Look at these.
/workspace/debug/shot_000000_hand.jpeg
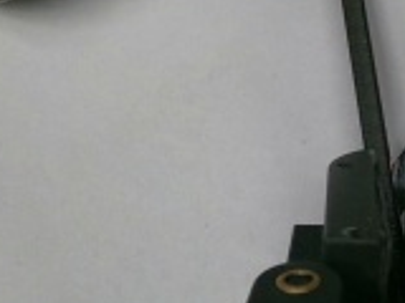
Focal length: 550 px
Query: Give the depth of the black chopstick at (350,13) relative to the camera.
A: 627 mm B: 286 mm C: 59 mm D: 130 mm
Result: D: 130 mm
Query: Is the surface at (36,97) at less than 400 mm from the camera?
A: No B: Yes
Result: B: Yes
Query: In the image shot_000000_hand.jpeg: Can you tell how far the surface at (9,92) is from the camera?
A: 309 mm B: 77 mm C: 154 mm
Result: C: 154 mm
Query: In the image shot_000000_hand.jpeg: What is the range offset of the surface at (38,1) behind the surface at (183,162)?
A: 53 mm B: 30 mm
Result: B: 30 mm
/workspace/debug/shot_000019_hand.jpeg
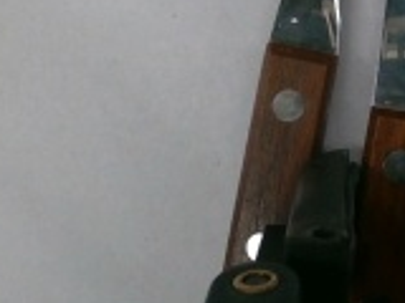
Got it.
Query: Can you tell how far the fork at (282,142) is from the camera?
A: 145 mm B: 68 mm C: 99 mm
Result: C: 99 mm
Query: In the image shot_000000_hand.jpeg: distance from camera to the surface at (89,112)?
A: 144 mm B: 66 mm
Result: A: 144 mm
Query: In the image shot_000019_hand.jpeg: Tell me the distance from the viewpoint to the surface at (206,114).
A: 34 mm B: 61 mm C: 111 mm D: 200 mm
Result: C: 111 mm
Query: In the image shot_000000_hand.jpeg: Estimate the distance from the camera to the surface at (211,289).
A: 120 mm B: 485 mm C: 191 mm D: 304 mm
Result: A: 120 mm
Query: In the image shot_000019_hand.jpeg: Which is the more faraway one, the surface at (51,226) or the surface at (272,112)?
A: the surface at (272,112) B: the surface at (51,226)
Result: B: the surface at (51,226)
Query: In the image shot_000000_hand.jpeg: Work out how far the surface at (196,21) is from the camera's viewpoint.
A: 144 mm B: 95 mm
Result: A: 144 mm
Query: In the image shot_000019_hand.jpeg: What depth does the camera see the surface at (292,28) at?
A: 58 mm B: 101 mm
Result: B: 101 mm
